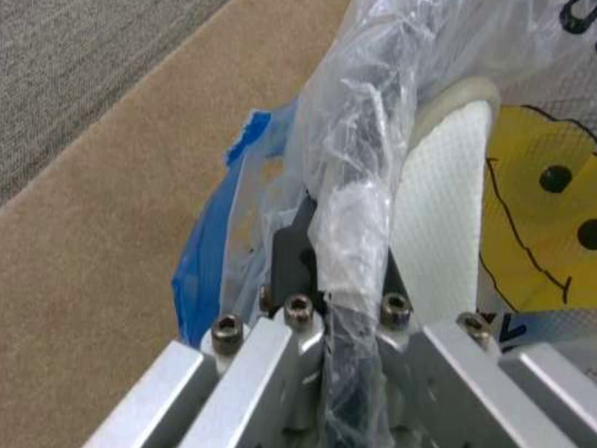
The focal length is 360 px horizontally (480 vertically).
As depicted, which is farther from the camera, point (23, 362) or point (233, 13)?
point (233, 13)

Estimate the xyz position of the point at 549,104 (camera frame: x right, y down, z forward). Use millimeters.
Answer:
(122, -43, 173)

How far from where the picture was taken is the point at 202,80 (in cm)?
53.6

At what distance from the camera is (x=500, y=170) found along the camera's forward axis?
7.97 inches

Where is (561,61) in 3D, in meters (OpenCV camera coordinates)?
(0.117, -0.054, 0.157)

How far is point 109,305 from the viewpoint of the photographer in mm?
392

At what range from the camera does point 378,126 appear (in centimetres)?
11.1

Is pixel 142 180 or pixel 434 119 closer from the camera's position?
pixel 434 119

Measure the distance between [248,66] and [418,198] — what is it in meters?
0.47

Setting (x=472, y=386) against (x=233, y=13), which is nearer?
(x=472, y=386)

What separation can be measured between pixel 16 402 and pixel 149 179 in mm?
227

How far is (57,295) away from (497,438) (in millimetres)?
435

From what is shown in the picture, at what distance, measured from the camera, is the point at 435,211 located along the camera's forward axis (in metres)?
0.16

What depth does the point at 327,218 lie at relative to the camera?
107 millimetres

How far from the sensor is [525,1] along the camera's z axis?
0.14 metres

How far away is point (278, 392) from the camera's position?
83 mm

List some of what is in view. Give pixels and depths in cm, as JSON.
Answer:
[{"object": "trash bin", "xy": [380, 69], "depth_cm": 11.4}, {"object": "white slipper", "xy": [437, 215], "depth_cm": 16.0}]

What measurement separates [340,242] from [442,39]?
7.4 cm
